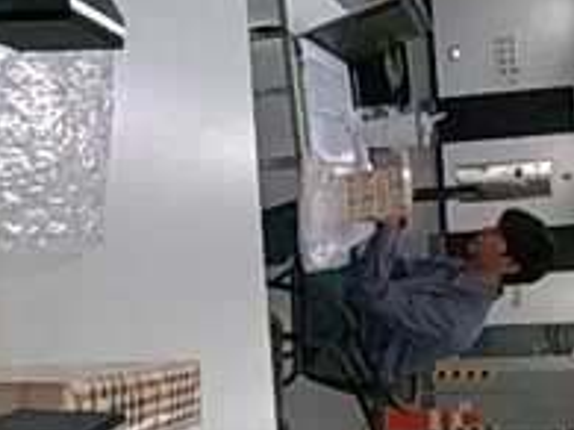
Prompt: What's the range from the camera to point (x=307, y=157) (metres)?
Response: 1.209 metres.

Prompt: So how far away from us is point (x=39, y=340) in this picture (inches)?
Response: Estimated at 16.1 inches.

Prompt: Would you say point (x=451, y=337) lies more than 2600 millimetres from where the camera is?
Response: no

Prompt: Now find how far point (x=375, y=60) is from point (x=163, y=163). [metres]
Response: approx 1.239 metres

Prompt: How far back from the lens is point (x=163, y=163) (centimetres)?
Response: 55.1 centimetres.

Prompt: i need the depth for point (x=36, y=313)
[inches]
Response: Its depth is about 16.1 inches.

